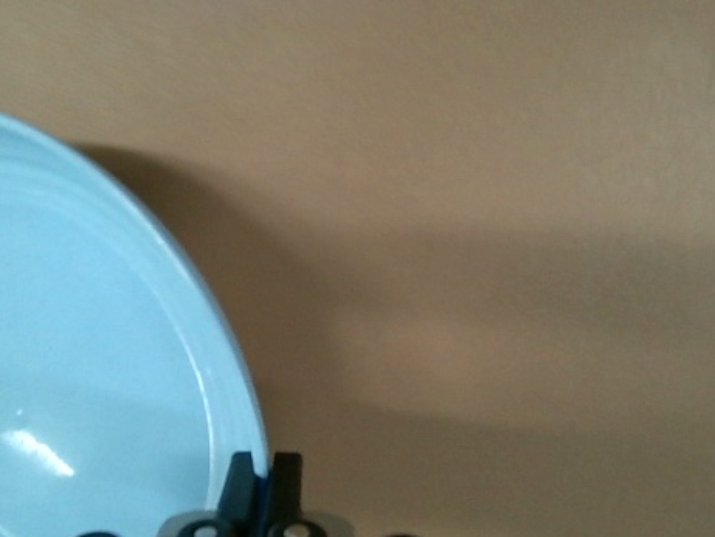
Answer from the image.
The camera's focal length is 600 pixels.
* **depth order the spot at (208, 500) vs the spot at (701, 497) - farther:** the spot at (701, 497)
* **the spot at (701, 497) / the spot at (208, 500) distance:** 18 centimeters
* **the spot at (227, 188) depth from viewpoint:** 20 centimeters
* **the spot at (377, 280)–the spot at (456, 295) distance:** 3 centimeters
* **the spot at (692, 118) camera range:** 20 centimeters
